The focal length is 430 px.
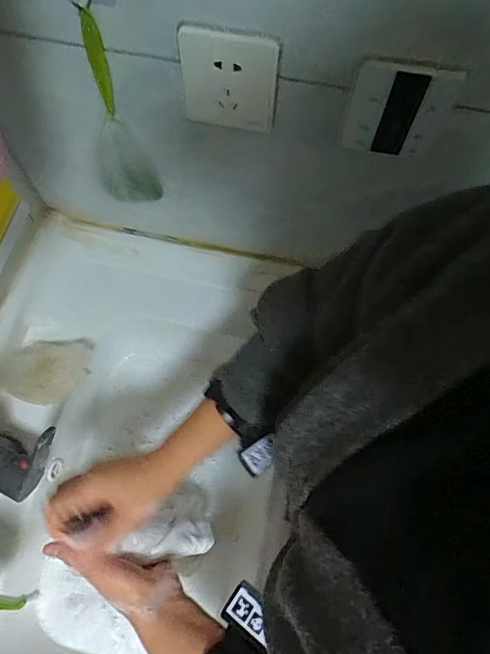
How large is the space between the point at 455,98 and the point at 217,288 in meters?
0.41

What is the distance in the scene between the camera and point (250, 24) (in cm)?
33.5

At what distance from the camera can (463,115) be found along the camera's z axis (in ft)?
1.18

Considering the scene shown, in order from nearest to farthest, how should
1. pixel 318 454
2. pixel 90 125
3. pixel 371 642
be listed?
pixel 371 642 → pixel 318 454 → pixel 90 125

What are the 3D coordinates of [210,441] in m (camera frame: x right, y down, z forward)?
(-0.035, 0.114, 0.432)

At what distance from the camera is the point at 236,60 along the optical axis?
367mm

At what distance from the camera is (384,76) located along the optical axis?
348 mm

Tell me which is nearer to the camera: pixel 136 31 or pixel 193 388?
pixel 136 31

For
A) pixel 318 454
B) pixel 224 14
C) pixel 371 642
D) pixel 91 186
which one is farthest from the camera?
pixel 91 186

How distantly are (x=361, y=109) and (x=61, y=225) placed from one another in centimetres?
48.4

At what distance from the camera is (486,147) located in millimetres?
389

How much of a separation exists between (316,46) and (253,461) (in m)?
0.38

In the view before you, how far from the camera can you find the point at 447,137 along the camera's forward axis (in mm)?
382

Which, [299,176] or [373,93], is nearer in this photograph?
[373,93]

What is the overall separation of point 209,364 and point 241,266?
16.2 centimetres

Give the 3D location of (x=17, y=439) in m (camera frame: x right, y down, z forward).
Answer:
(-0.303, 0.151, 0.574)

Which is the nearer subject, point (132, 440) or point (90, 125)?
point (90, 125)

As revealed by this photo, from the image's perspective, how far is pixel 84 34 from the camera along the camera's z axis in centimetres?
37.1

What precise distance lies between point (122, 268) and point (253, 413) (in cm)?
37.2

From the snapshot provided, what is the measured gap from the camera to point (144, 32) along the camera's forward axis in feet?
1.21

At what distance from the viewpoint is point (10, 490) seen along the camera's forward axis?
1.597 feet

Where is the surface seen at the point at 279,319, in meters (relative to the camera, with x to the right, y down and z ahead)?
(0.033, -0.007, 0.417)

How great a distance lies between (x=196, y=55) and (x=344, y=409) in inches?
12.76
